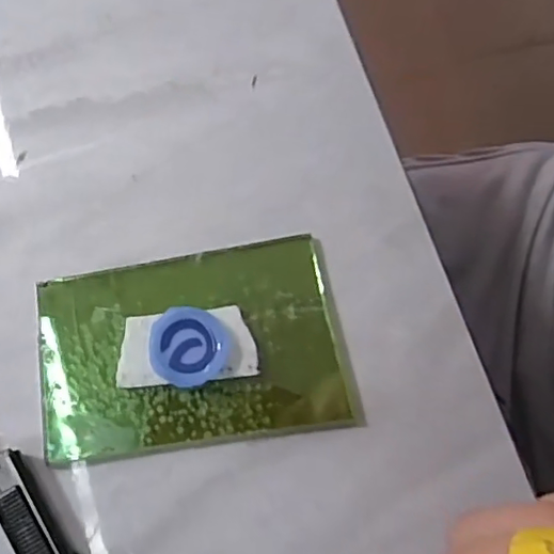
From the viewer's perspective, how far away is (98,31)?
24.7cm

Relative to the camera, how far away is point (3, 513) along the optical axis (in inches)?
7.01

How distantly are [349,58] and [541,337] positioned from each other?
202mm

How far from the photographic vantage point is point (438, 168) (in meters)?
0.445

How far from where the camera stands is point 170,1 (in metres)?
0.258

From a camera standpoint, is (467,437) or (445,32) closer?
(467,437)

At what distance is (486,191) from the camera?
427mm

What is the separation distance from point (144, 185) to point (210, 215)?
28 millimetres

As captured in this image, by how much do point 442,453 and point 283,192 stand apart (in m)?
0.109

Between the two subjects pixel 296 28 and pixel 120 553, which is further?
pixel 296 28

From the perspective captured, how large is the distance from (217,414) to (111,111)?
0.124 metres

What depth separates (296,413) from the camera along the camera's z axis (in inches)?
8.27

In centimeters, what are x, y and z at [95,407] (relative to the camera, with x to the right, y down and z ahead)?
(-6.3, 4.5, 19.8)

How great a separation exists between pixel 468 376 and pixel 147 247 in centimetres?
12.3

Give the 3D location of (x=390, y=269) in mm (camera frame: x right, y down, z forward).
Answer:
(39, -1, 234)

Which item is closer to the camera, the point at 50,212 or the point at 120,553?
the point at 120,553

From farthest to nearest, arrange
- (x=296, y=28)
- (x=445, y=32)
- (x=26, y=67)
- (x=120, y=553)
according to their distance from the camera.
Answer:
(x=445, y=32) → (x=296, y=28) → (x=26, y=67) → (x=120, y=553)

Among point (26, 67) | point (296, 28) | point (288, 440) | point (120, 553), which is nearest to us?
point (120, 553)

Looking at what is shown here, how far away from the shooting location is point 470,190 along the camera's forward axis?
42.8cm

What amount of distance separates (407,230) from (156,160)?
97 mm

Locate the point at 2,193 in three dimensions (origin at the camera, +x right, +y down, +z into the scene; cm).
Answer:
(-10.3, -3.1, 21.7)

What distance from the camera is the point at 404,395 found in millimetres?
222

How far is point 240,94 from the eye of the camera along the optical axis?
0.249 metres
